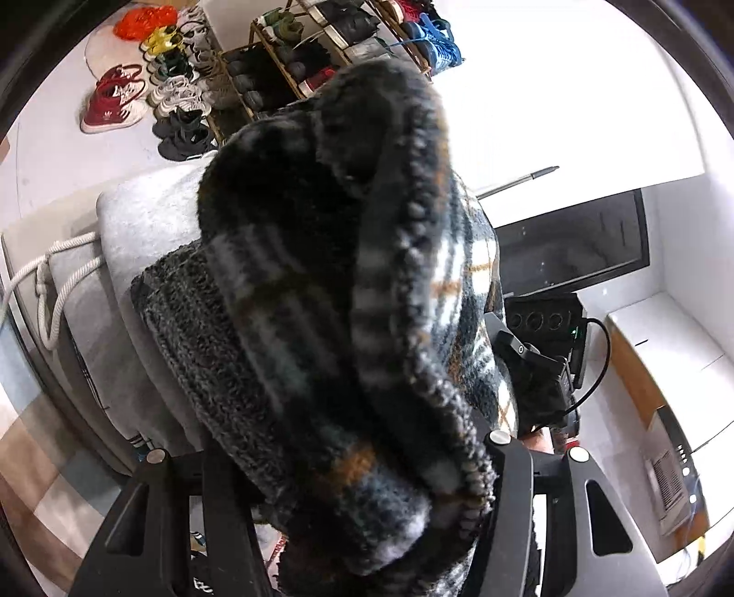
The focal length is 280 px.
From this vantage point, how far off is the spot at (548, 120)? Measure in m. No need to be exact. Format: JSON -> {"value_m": 0.77}
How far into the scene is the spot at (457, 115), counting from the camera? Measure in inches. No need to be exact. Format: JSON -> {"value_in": 34}
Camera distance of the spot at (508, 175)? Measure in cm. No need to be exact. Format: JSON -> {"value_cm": 94}
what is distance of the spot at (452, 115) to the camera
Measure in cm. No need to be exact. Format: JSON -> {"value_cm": 86}
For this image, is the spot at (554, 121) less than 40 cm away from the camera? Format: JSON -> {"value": false}
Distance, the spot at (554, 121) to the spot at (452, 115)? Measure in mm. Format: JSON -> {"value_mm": 448}
